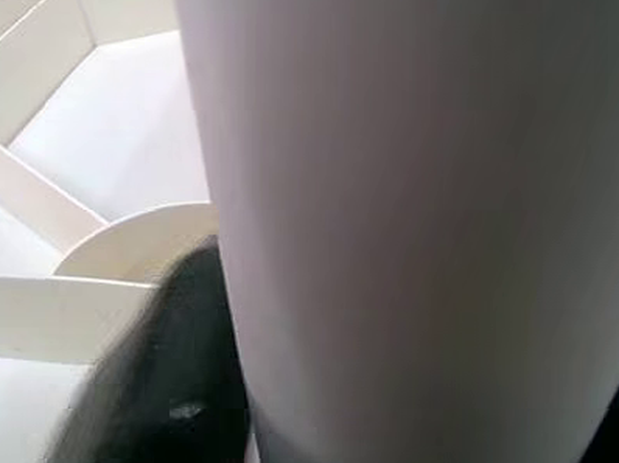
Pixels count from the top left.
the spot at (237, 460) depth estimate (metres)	0.066
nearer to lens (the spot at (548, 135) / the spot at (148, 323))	spot at (548, 135)
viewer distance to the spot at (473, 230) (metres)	0.052
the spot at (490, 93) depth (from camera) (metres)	0.045
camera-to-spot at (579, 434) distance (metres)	0.057
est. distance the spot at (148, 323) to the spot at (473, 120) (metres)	0.040
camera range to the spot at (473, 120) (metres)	0.046
